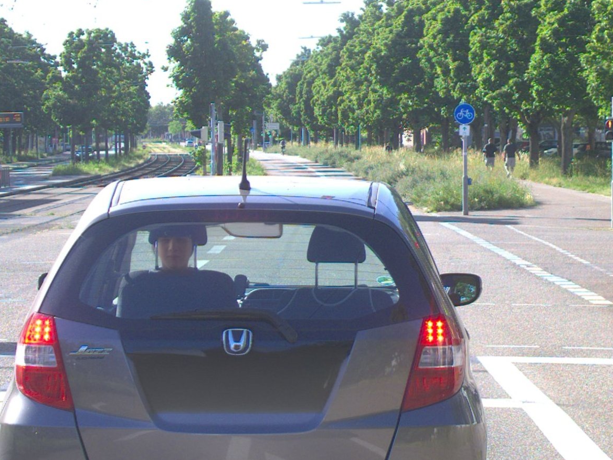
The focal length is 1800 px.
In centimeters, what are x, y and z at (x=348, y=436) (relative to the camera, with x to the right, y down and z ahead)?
(13, 65, 575)

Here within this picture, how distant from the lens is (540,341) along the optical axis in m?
17.0

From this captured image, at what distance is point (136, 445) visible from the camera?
5718 millimetres

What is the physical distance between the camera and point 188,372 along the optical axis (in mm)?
5747

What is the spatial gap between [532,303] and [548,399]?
9235mm

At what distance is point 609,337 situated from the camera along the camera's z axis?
17.7 m

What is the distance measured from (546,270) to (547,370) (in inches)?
567

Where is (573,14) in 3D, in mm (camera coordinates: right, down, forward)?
(9801, -7864, 65777)

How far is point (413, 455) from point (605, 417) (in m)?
6.05

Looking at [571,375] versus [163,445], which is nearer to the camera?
[163,445]

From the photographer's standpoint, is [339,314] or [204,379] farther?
[339,314]

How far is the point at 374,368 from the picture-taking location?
226 inches

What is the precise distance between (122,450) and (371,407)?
0.80 meters

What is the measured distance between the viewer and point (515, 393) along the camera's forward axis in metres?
12.9

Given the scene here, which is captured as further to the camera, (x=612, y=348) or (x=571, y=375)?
(x=612, y=348)

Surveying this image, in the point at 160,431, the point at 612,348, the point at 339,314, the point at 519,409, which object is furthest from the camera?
the point at 612,348

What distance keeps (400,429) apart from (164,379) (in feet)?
2.54

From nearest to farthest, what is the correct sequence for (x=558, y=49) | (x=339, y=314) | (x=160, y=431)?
(x=160, y=431), (x=339, y=314), (x=558, y=49)

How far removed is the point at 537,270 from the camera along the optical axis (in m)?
28.3

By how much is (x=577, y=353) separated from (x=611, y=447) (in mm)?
5626

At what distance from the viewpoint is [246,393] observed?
19.1 feet

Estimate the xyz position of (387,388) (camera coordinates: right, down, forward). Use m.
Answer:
(0.26, 0.50, 5.75)

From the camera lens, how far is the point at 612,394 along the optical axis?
12.9m
